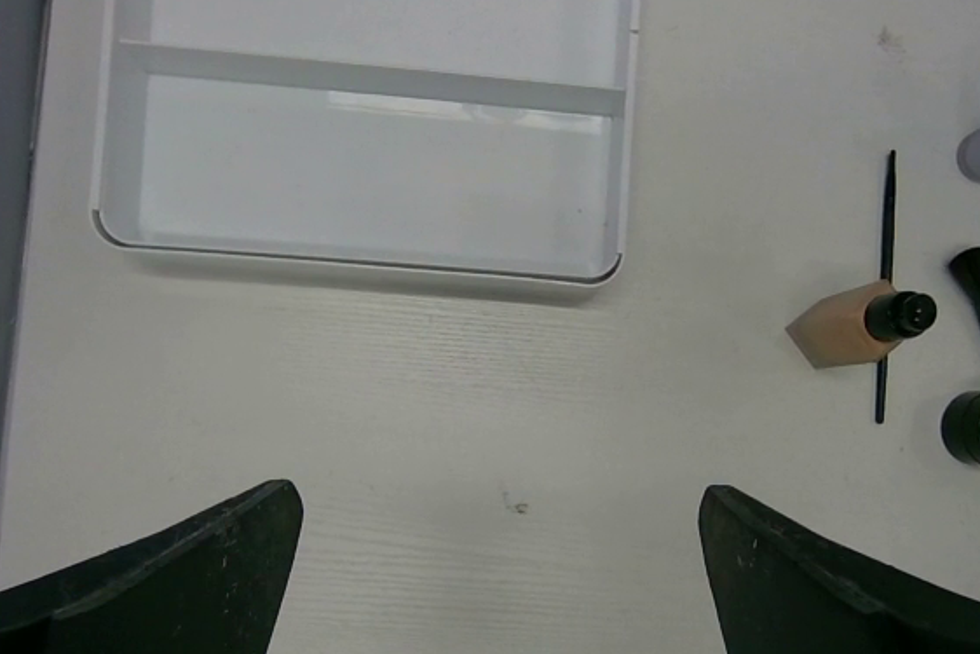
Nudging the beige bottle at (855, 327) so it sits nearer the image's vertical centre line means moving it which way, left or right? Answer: left
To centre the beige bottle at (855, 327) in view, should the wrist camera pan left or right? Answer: right
